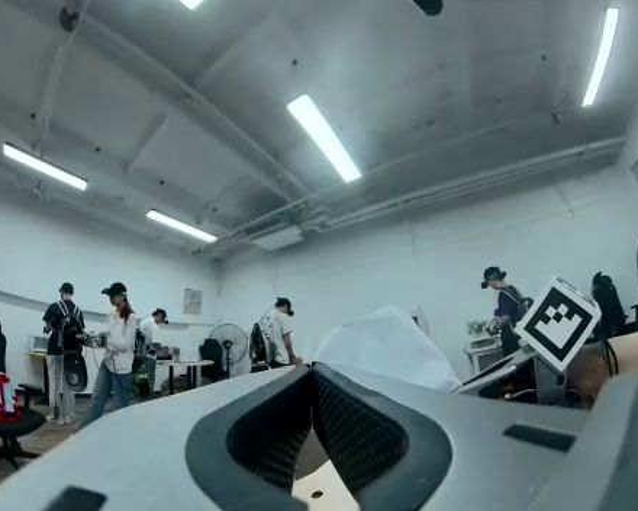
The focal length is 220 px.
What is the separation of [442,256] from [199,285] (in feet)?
15.45

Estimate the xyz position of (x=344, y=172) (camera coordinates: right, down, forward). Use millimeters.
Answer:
(295, -946, 2405)

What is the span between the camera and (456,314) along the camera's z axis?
2700 mm

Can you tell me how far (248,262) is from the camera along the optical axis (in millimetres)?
4615

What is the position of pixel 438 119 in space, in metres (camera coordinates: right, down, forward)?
(1.729, -1.926, 2.666)

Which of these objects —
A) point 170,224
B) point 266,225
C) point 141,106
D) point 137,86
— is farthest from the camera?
point 266,225

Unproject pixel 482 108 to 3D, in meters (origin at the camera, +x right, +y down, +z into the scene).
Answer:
(2.380, -2.107, 2.437)

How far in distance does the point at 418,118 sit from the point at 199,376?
574.7cm

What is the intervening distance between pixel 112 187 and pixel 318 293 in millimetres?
3857

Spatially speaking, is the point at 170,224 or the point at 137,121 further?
the point at 170,224

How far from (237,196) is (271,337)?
2488mm

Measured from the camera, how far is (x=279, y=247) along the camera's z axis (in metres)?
4.34

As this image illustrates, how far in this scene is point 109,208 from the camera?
2758 mm

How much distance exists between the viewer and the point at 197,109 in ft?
6.67

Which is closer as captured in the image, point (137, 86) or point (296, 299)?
point (137, 86)

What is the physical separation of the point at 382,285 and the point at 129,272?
4.41m

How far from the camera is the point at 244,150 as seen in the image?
2.71m

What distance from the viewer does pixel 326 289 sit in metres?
3.64

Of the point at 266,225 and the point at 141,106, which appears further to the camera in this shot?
the point at 266,225

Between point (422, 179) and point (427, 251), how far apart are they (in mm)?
1298

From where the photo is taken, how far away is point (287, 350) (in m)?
2.29

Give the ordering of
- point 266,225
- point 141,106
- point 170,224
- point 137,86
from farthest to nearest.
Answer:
point 266,225
point 170,224
point 141,106
point 137,86

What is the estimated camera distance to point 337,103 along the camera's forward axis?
2389 millimetres
